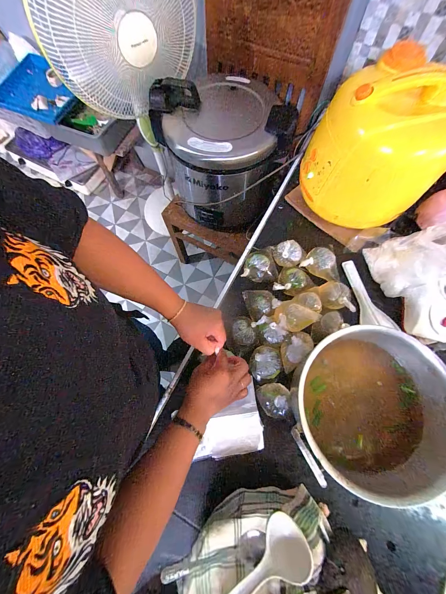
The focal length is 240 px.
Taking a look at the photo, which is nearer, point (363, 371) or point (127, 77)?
point (363, 371)

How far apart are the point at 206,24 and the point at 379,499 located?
4.260ft

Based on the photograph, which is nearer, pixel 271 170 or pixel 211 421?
pixel 211 421

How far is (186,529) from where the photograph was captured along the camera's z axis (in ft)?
1.495

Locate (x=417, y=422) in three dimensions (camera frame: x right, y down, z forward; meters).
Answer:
(0.346, 0.223, 0.422)

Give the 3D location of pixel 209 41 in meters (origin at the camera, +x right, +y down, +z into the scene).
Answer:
(-0.046, -0.889, 0.822)

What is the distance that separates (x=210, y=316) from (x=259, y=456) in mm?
342

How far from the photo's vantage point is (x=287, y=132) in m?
0.691

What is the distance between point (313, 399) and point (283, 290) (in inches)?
10.00

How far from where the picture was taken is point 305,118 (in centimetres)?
87.6

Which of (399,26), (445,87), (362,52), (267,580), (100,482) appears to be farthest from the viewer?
(362,52)

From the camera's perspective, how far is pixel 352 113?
1.521 feet

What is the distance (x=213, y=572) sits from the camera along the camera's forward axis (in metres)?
0.372

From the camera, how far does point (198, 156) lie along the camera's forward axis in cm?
68.4

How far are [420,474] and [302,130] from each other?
3.353ft

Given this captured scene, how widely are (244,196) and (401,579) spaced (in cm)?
97.1

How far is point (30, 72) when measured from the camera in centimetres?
116.8

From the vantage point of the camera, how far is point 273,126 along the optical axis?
0.705 metres

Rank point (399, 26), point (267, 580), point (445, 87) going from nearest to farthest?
point (267, 580) < point (445, 87) < point (399, 26)

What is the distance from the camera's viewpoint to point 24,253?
0.184 metres

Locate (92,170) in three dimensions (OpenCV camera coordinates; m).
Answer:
(-0.874, -0.848, 1.583)

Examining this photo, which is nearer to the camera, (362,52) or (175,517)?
(175,517)

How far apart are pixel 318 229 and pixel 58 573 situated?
73.6cm
